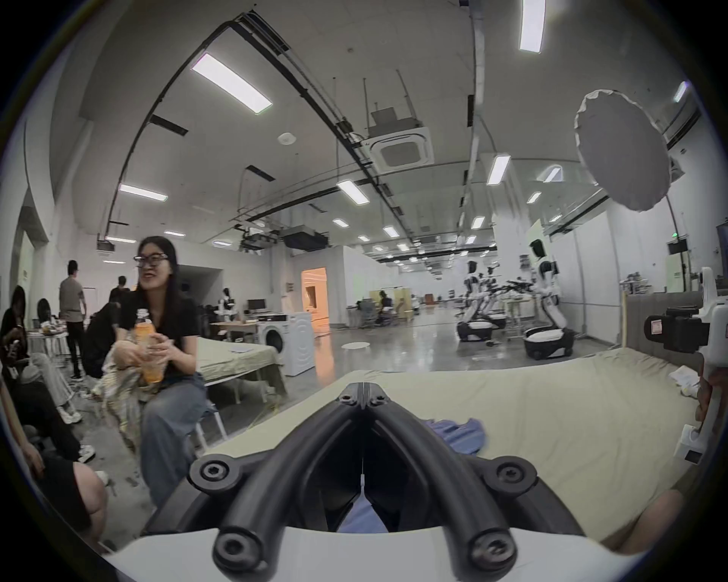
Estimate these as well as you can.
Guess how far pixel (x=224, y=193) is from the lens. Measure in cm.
It's about 645.1 centimetres away.
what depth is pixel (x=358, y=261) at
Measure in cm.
880.0 centimetres, roughly.
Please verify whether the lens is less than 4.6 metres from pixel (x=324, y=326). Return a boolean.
false
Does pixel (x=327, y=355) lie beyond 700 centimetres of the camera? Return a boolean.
false
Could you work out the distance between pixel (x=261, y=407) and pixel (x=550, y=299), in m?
About 3.571 metres, straight-line.
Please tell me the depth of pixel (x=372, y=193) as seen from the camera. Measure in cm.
I'd say 745.8 centimetres.
